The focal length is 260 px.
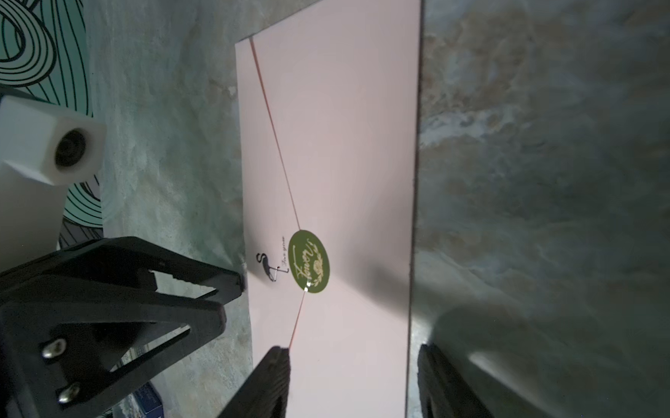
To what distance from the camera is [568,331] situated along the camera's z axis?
6.5 cm

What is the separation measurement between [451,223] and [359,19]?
0.08 m

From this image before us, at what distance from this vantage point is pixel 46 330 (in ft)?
0.39

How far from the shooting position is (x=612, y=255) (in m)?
0.06

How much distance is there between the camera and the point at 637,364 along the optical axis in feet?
0.19

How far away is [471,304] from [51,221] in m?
0.22

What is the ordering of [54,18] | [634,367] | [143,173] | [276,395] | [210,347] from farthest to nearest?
[54,18]
[143,173]
[210,347]
[276,395]
[634,367]

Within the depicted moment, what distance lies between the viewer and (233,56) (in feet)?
0.51

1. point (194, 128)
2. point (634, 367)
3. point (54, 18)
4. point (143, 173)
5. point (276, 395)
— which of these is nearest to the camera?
point (634, 367)

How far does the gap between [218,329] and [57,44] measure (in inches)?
19.93

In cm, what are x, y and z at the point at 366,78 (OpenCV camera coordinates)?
(1.2, -4.7, 10.0)

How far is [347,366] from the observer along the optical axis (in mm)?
121

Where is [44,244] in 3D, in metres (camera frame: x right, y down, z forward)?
(-0.168, 0.020, 0.158)

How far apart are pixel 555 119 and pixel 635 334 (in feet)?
0.17

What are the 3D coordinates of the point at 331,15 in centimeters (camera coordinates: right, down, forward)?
(-0.1, -7.5, 10.8)

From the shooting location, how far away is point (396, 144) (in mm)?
94

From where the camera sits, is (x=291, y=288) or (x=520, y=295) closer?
(x=520, y=295)

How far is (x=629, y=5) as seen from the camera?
52 millimetres

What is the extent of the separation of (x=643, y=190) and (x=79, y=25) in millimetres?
622

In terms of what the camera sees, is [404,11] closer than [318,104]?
Yes

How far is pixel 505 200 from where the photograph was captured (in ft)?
0.23

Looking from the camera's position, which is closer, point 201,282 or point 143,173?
point 201,282

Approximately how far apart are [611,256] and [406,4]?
91 millimetres
